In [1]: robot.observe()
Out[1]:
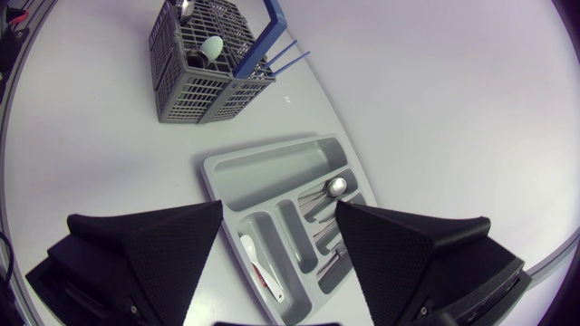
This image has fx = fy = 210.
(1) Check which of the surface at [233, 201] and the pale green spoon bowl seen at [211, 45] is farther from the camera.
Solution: surface at [233, 201]
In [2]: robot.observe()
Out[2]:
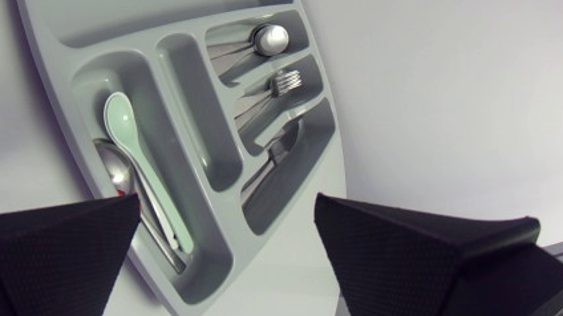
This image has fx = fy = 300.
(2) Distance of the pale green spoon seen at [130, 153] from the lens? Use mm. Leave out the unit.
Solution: 192
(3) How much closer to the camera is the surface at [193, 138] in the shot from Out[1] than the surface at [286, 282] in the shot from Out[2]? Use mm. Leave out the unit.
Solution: 99
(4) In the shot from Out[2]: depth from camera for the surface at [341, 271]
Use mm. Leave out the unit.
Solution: 99
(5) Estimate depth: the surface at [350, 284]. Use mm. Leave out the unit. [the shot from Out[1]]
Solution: 391
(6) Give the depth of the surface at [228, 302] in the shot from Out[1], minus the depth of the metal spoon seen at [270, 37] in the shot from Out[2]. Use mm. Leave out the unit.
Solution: -154
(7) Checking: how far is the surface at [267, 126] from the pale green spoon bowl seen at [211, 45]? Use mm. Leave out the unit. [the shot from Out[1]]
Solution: 250
